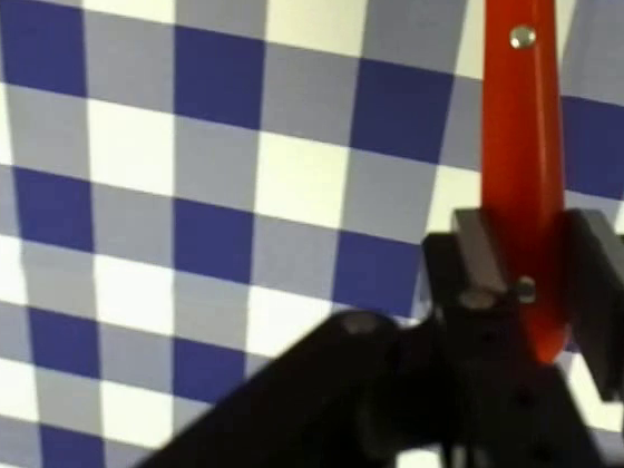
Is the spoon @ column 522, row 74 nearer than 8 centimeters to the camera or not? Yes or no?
no
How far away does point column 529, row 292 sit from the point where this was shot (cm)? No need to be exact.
Point column 529, row 292 sits about 16 centimeters away.
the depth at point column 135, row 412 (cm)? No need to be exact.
About 48 centimeters from the camera.
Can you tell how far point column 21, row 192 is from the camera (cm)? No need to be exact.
That's 41 centimeters.
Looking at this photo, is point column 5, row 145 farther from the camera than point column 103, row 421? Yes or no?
no
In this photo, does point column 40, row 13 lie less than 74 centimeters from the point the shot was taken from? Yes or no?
yes
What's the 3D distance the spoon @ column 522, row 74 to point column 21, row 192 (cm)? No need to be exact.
~31 centimeters
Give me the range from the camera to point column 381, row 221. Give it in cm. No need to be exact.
The camera is 38 centimeters from point column 381, row 221.
